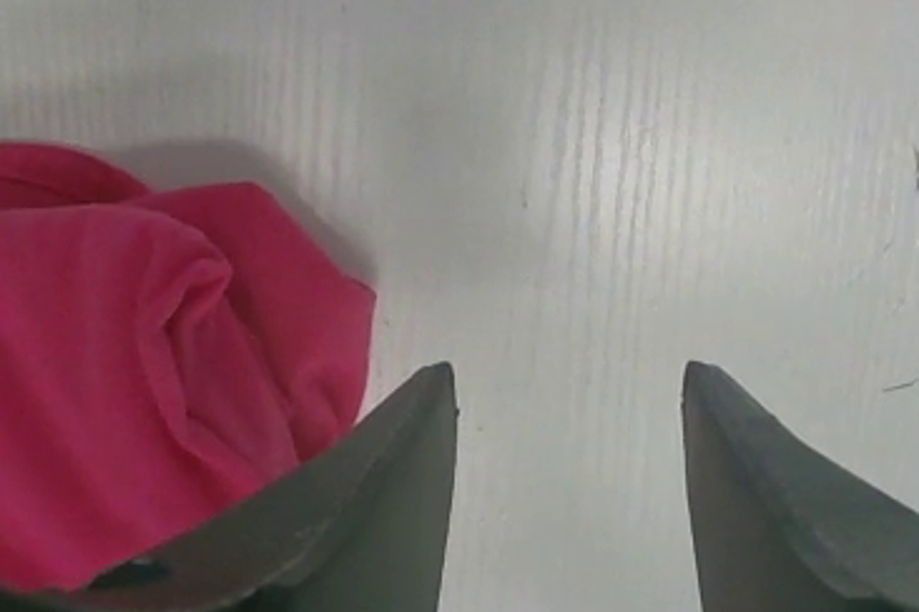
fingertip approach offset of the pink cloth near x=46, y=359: 1.4 in
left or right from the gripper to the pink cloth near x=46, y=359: left
